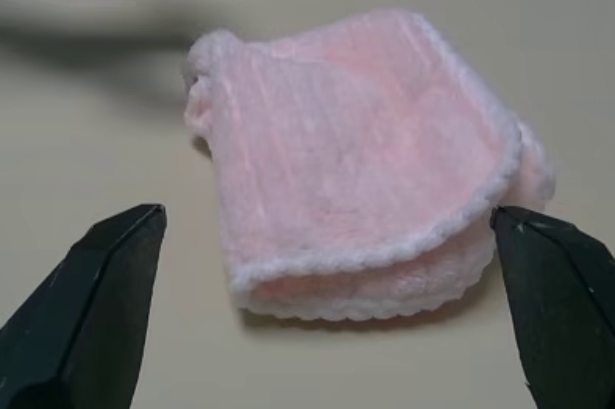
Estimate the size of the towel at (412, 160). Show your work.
Actual span: about 13.3 cm
Edge pixels: (217, 185), (540, 145)
Span in the image = sqrt((540 - 217)^2 + (185 - 145)^2) = 325 px
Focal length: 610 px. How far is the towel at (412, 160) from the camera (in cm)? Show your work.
Depth = focal length * actual span / span in the image = 610 * 13.3 / 325 = 25.0 cm
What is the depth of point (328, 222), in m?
0.224
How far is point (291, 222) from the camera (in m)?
0.223
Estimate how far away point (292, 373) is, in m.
0.197
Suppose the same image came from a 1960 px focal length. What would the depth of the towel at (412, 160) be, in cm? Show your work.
Depth = focal length * actual span / span in the image = 1960 * 13.3 / 325 = 80.2 cm
